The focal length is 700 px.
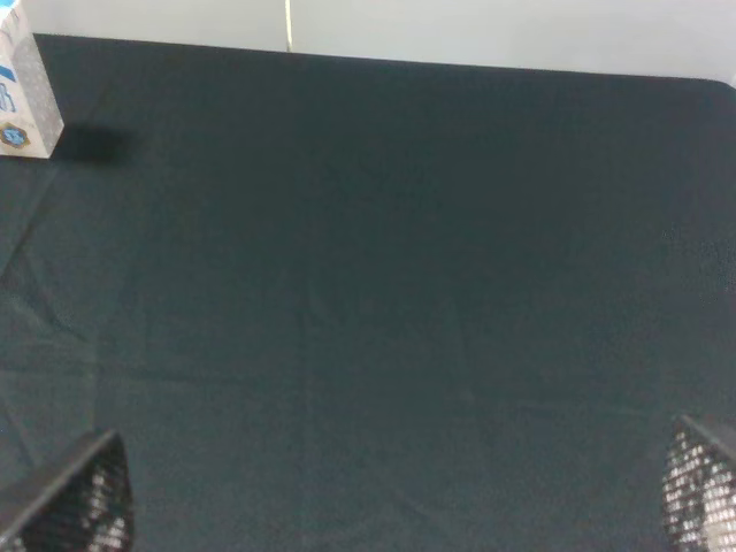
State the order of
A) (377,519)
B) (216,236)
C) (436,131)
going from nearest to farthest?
(377,519) → (216,236) → (436,131)

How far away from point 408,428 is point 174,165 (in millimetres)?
268

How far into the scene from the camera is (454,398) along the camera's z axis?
1.306 feet

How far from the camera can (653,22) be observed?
2.035 feet

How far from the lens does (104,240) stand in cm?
46.3

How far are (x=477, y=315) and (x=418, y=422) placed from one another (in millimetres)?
86

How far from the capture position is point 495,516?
354 millimetres

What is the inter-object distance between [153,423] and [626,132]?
1.383ft

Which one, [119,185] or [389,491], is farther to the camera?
[119,185]

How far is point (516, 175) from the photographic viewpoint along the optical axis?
0.527 metres

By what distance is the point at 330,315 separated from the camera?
0.432 meters

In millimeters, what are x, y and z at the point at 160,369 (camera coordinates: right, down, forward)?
(-120, 53, 401)

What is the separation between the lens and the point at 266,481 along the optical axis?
360mm

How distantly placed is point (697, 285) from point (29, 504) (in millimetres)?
453

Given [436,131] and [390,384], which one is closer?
[390,384]

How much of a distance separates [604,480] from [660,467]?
3.3cm

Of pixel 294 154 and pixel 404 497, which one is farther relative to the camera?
pixel 294 154

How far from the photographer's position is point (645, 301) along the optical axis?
452mm

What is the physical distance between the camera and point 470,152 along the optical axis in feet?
1.782

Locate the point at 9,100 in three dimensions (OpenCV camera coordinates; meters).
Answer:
(-0.242, -0.118, 0.474)

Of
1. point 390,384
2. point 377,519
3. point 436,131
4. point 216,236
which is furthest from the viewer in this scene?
point 436,131

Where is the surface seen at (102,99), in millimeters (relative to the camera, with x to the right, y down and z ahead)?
(-213, -141, 563)

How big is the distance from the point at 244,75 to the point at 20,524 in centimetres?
54.8
